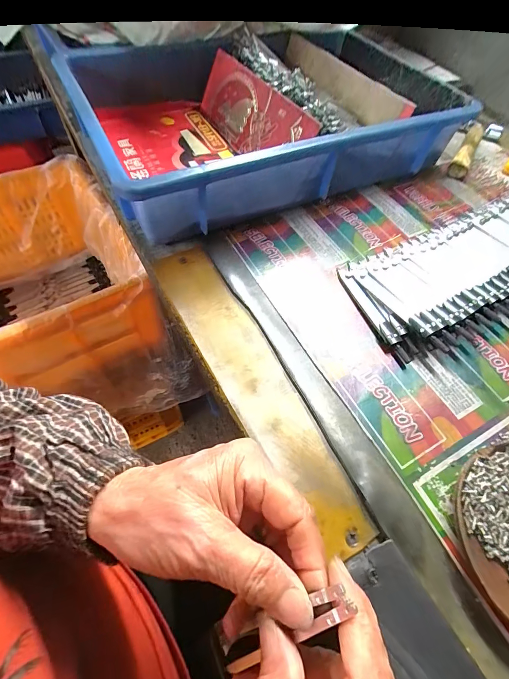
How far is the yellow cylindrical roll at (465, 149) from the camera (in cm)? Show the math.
Edges: (481, 124), (453, 178)
Physical size ~ 8.5 cm
Size in the image = sqrt((481 - 453)**2 + (178 - 124)**2) = 61 px
Focal length ~ 330 px
Depth = focal length * physical size / size in the image = 330 * 8.5 / 61 = 46.0 cm
